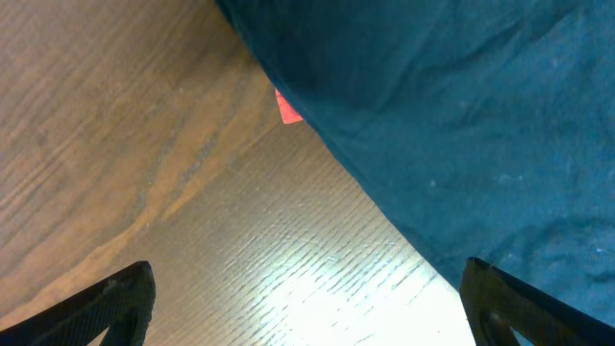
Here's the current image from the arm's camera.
- What's the approach distance from the fingertips to the navy garment located at <461, 114>?
- 5.1 inches.
- What vertical jog, in the tool frame, puts the fingertips in line with the navy garment located at <461, 114>?
- Up: 0.8 inches.
- The navy garment located at <461, 114>, left of the hand or right of it?
- Right.
